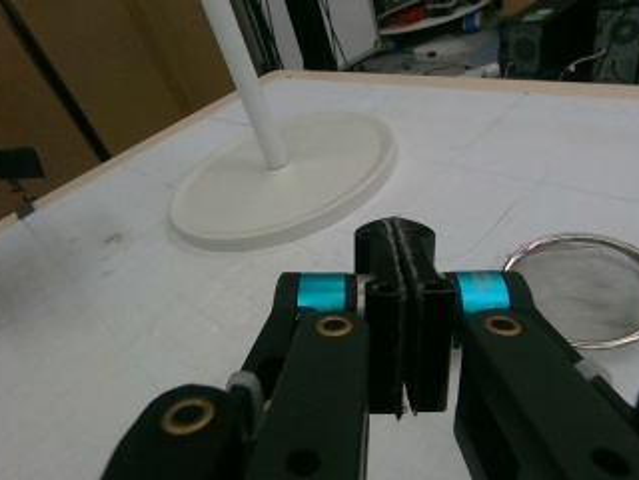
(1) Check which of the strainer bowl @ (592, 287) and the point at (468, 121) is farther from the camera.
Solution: The point at (468, 121) is further away.
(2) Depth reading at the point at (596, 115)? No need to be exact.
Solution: Looks like 323 mm.
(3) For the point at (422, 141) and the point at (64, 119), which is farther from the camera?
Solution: Looks like the point at (64, 119).
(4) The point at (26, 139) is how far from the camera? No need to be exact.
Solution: Depth: 1727 mm.
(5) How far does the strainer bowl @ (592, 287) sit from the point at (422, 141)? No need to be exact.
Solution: About 205 mm apart.
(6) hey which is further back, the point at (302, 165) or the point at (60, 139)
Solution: The point at (60, 139) is deeper.
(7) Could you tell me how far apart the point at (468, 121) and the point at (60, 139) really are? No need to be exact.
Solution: About 1861 mm.
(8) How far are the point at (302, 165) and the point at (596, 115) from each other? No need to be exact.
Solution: My estimate is 239 mm.
